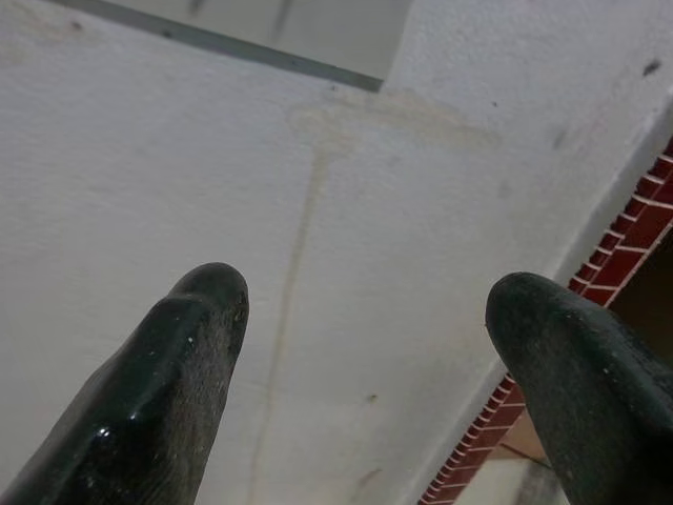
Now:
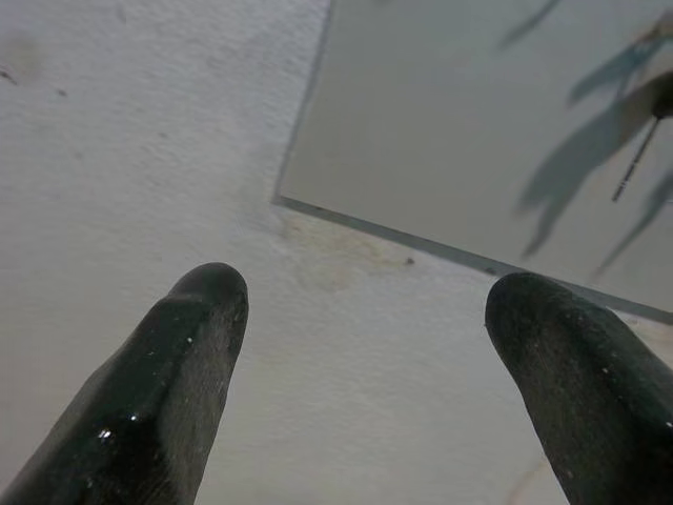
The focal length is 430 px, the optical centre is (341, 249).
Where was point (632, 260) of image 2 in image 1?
[304, 14]
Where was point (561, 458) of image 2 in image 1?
on the gripper
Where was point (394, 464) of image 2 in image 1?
[162, 268]
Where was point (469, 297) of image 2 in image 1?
[157, 67]
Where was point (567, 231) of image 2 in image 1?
out of view
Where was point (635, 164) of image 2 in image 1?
out of view
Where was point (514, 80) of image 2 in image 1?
out of view
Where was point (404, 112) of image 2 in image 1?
out of view
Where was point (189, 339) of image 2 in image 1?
on the gripper
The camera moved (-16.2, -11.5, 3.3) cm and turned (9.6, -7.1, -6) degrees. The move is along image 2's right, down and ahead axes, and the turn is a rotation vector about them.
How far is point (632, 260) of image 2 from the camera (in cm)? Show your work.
In image 1: (304, 14)
Lens distortion: small
With the camera's turn undone = (304, 14) rotated by (-9.6, 7.1, 6) degrees = (378, 101)
Disparity in x = 378 − 632 = -254 px
Pixels from centre = 378 − 341 = 37 px
Depth = (focal length × move right − pixels from centre × move ahead) / disparity = (430 × (-16.2) − 37 × 3.3) / (-254) = (-6966 − 122.1) / (-254) = -7088.1 / (-254) = 27.9 cm
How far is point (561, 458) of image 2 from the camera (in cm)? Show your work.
In image 1: it moves with the camera, so can't triangulate
Depth ≈ 7.6 cm
